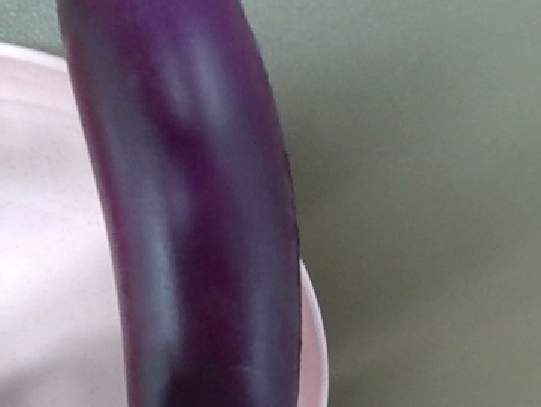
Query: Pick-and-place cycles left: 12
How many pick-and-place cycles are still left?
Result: There are 12 pick-and-place cycles left.
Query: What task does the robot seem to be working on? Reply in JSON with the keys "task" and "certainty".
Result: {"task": "picking up or placing an item at a dish", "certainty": "low"}
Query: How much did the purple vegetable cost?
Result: Can't tell from a photo.
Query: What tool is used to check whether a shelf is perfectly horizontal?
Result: A spirit level.
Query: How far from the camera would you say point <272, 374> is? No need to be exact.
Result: 0.12 metres
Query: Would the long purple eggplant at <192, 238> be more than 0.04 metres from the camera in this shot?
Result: Yes
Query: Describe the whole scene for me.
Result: A long, glossy purple eggplant fills much of the view, seen close up and running from top to bottom. Behind it is a pale pink plate or shallow dish, partly hidden. The surface around them is a plain grey-green.
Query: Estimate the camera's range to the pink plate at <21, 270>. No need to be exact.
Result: 0.17 metres
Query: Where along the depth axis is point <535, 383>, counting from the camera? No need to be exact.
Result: 0.22 metres
